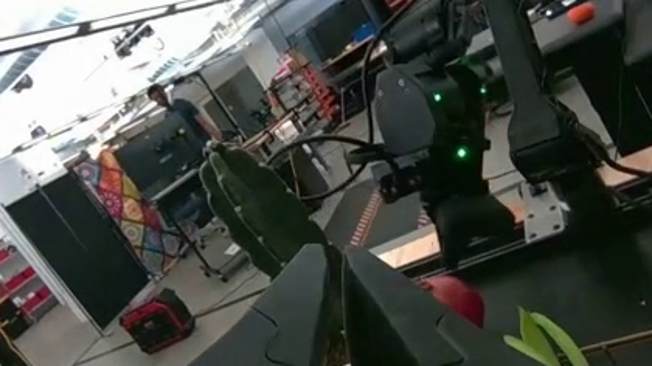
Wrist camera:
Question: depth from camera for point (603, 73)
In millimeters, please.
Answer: 968 mm

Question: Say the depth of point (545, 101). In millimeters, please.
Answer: 562 mm

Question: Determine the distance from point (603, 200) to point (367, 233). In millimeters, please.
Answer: 2837 mm

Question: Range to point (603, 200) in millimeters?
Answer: 619 mm

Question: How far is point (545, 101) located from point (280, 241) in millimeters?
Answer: 339 mm

